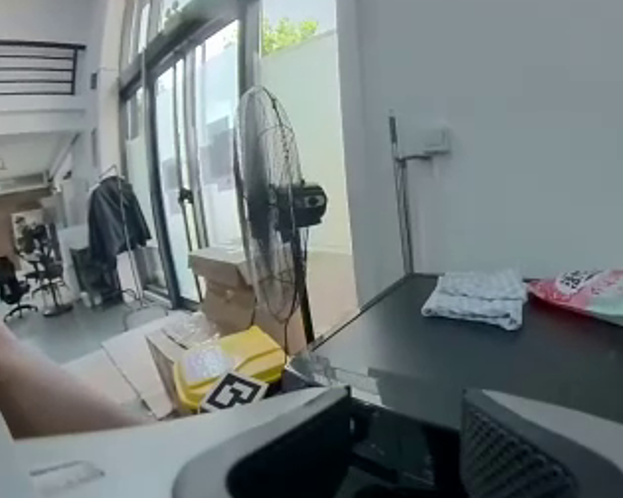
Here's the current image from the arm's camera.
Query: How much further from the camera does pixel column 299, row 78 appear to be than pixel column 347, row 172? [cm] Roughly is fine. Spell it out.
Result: Forty-six centimetres
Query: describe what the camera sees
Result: A bright indoor workspace with a black table holding a folded cloth and a colorful plastic package, next to a standing fan, cardboard boxes and tall glass doors, with gripper fingers at the bottom edge.
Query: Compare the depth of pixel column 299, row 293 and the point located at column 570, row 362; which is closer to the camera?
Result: The point located at column 570, row 362
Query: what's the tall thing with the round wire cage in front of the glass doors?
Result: It's a standing fan.
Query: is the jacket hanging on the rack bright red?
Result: No, it's dark, close to black.
